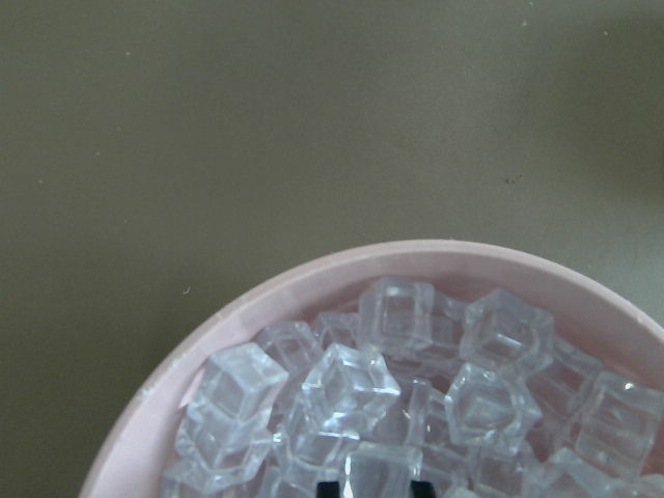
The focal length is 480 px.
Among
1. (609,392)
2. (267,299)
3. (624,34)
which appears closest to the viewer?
(267,299)

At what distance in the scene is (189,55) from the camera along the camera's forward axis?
247 mm

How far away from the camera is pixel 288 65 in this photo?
0.819 feet

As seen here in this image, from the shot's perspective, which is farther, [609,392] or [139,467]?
[609,392]

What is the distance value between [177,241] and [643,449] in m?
0.21

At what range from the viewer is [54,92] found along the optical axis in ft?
0.78

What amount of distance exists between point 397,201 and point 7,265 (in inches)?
7.49

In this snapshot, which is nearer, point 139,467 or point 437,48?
point 139,467

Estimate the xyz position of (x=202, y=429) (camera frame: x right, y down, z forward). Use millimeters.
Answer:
(-41, 57, 149)

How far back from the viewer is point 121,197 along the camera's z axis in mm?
234

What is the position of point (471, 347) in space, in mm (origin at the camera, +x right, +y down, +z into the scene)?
(48, 35, 168)

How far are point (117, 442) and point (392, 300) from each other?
93mm

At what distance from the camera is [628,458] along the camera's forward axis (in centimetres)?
15.8

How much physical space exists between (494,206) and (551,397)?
10.9 centimetres

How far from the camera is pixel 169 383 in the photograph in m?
0.13

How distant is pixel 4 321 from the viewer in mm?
223

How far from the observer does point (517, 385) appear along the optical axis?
0.17 m

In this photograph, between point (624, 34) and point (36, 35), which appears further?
point (624, 34)

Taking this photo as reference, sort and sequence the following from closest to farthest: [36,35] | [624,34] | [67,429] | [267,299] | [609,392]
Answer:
1. [267,299]
2. [609,392]
3. [67,429]
4. [36,35]
5. [624,34]

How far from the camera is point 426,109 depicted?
25.1 cm

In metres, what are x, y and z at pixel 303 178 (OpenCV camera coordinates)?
(-0.015, -0.035, 0.242)

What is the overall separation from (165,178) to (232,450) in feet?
0.46
